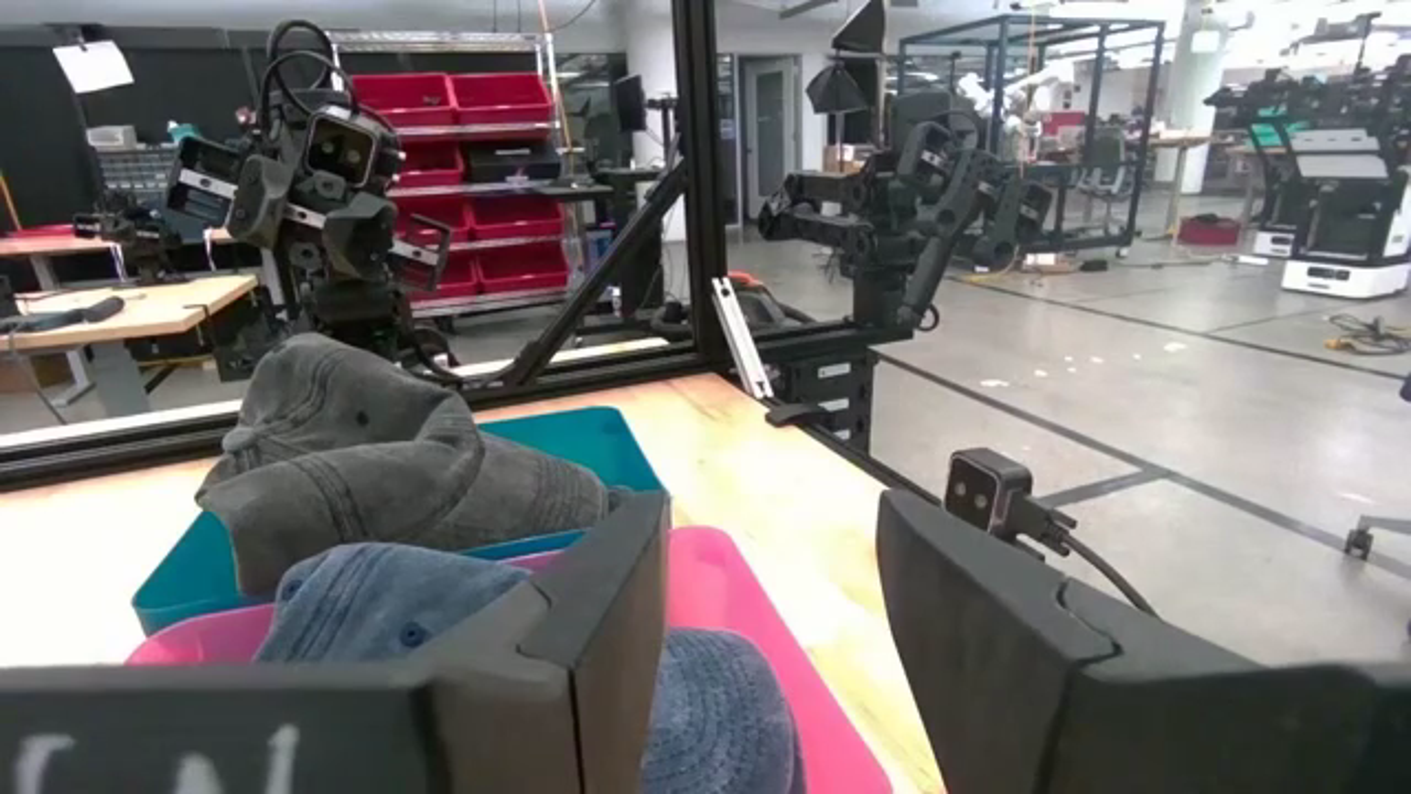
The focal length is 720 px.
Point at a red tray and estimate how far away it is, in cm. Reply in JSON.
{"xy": [508, 217], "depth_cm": 368.4}
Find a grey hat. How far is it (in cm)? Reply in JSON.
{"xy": [360, 462], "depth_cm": 34.3}
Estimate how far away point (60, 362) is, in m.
2.761
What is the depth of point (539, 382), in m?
0.784
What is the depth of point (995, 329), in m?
4.030
